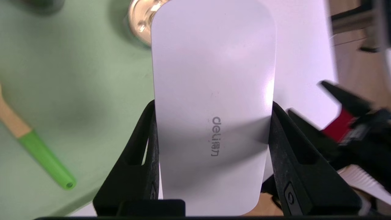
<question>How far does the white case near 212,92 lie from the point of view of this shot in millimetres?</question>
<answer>96 mm</answer>
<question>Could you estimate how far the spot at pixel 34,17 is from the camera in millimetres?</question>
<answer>204 mm</answer>
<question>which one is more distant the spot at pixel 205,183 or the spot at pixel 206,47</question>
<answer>the spot at pixel 205,183</answer>
